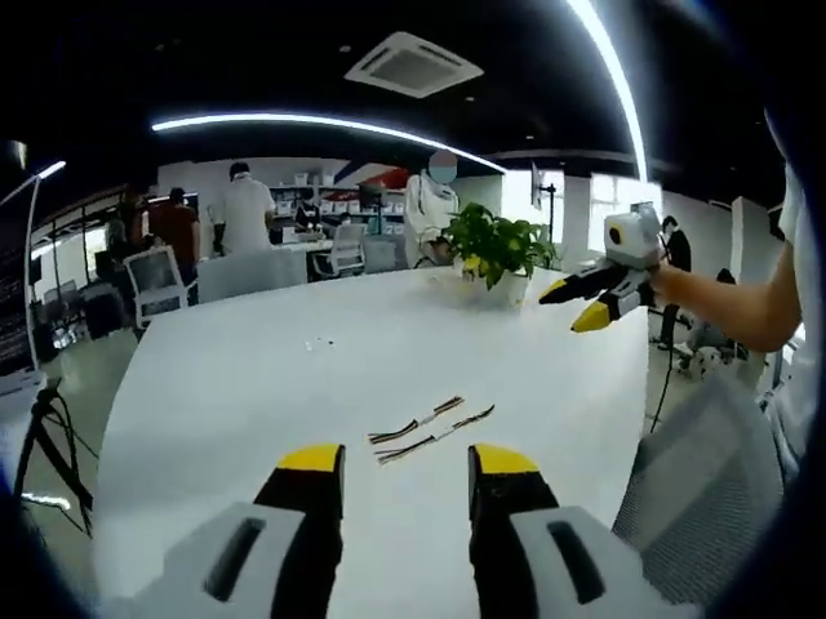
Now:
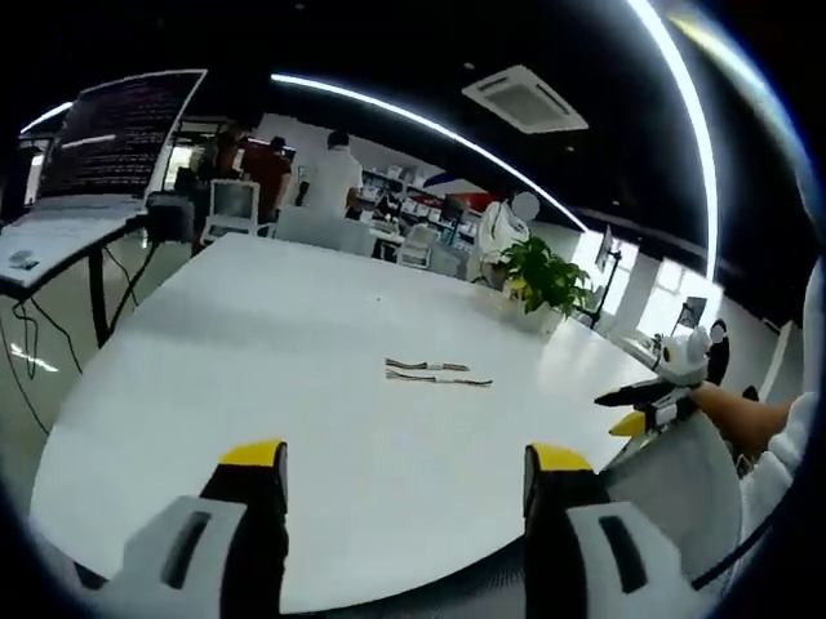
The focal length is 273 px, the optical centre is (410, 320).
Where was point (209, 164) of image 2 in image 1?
[120, 241]
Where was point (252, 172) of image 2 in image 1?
[161, 234]
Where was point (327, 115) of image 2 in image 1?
[219, 147]
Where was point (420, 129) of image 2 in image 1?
[314, 129]
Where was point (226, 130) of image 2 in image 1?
[125, 200]
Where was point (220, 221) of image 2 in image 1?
[148, 297]
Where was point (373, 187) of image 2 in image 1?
[286, 202]
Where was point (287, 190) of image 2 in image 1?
[201, 238]
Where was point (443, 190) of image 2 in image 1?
[354, 180]
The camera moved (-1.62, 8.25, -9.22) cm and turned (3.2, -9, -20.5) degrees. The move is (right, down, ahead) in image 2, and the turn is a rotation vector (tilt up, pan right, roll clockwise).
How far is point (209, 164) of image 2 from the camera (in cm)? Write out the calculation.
Match in image 1: (120, 241)
Lens distortion: too large to triangulate
Estimated depth: about 187.3 cm
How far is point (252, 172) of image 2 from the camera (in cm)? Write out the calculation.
Match in image 1: (161, 234)
Lens distortion: too large to triangulate
Estimated depth: about 208.4 cm
